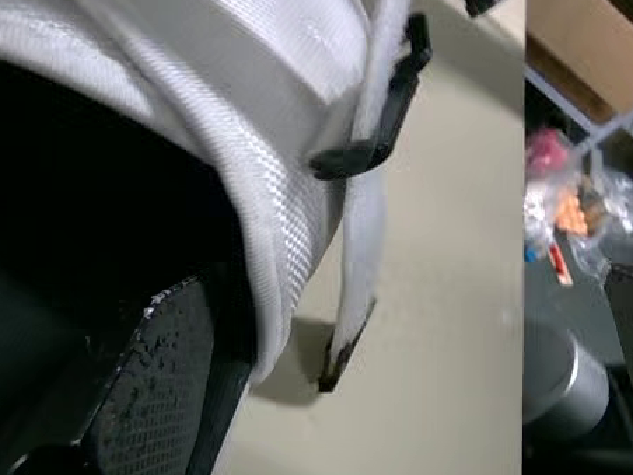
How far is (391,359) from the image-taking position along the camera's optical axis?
0.502 ft

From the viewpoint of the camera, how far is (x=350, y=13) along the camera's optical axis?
0.468 feet

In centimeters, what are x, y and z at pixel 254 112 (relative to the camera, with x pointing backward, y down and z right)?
(-9.1, -2.0, -1.0)

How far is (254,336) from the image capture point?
0.095 metres

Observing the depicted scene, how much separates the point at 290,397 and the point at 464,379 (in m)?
0.060

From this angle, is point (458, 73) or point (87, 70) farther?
point (458, 73)

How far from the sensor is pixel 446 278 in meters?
0.182

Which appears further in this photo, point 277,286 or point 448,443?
point 448,443

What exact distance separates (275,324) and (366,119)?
3.7 cm

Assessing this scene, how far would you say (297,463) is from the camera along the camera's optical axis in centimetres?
12.5

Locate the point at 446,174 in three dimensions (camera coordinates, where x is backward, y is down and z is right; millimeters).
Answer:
(-212, -25, 51)

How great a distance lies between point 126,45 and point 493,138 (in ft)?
0.648

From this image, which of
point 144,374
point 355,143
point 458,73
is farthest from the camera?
point 458,73

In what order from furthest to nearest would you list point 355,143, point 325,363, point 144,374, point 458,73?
point 458,73 → point 325,363 → point 355,143 → point 144,374

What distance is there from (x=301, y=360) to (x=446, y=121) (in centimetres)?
13.6

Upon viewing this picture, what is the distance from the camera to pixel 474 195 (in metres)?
0.215

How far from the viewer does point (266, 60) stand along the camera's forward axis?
9.8 cm

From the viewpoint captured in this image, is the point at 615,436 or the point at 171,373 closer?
the point at 171,373

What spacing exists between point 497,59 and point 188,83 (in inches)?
9.78

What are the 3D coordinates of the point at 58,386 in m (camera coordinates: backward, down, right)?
(-0.064, 0.017, -0.029)

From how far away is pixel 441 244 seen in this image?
0.623 feet

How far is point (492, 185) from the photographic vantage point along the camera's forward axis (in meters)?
0.225

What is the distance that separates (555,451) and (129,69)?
0.345 m
